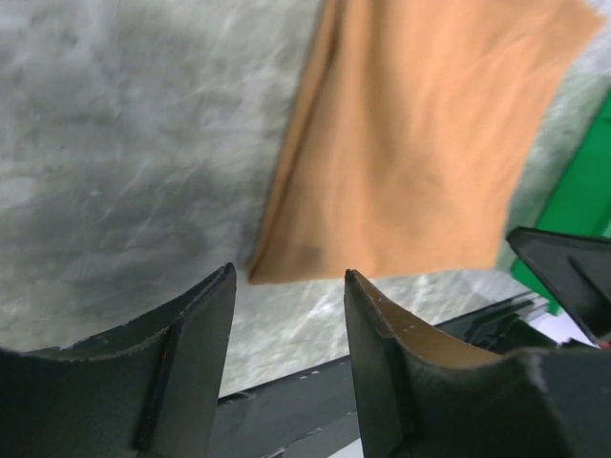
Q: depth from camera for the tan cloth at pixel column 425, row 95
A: 157 millimeters
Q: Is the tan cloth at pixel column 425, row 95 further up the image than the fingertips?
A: yes
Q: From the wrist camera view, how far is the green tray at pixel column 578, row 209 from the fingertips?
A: 361 millimeters
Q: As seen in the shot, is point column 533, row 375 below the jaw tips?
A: yes
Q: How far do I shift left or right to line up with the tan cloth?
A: 56 millimeters to the right
